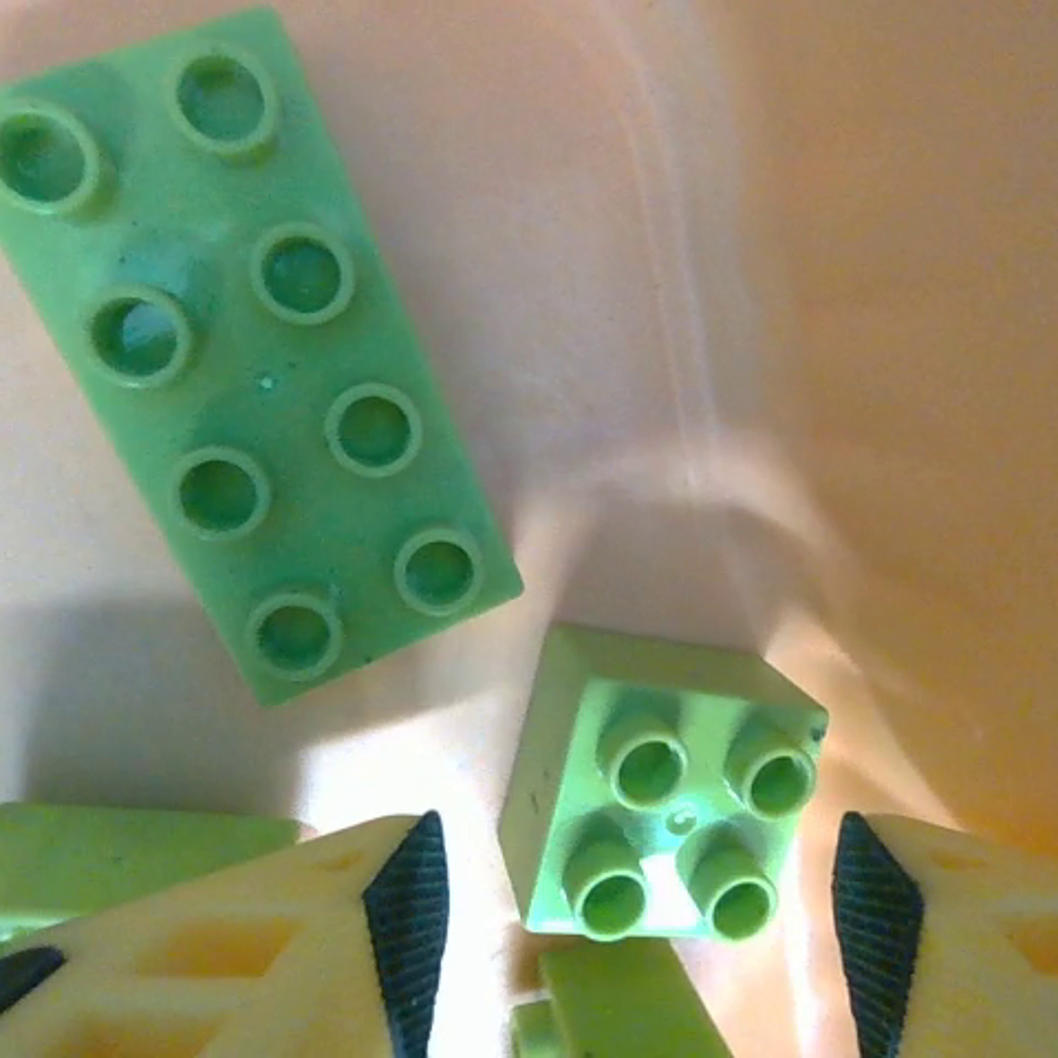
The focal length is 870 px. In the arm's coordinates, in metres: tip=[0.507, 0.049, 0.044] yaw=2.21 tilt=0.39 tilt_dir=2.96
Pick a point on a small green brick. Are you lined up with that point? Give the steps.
Small green brick: pixel (660, 805)
Going straight down, the gripper lands at: (627, 832)
Offset right in the picture ≈ 0.003 m
Offset up in the picture ≈ 0.004 m
Picture right, in the arm's axes = (cos(yaw), sin(yaw)) = (cos(2.21), sin(2.21)) = (-0.597, 0.803)
Picture up, in the arm's axes = (-sin(yaw), cos(yaw)) = (-0.803, -0.597)
Move = offset right × picture right + offset up × picture up = 0.003 × (-0.597, 0.803) + 0.004 × (-0.803, -0.597) = (-0.005, 0.000) m
New position = tip + move = (0.507, 0.049) + (-0.005, 0.000) = (0.502, 0.049) m
Length of the move = √((-0.005)² + 0.000²) = 0.005 m
Lined up (within 0.02 m)? 0.005 < 0.02, so yes
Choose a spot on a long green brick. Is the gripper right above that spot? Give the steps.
Long green brick: pixel (230, 353)
Going straight down, the gripper lands at: (627, 832)
Offset right in the picture ≈ -0.037 m
Offset up in the picture ≈ 0.054 m
Picture right, in the arm's axes = (cos(yaw), sin(yaw)) = (cos(2.21), sin(2.21)) = (-0.597, 0.803)
Picture up, in the arm's axes = (-sin(yaw), cos(yaw)) = (-0.803, -0.597)
Move = offset right × picture right + offset up × picture up = -0.037 × (-0.597, 0.803) + 0.054 × (-0.803, -0.597) = (-0.021, -0.062) m
New position = tip + move = (0.507, 0.049) + (-0.021, -0.062) = (0.486, -0.013) m
Length of the move = √((-0.021)² + (-0.062)²) = 0.065 m
Lined up (within 0.02 m)? 0.065 ≥ 0.02, so no
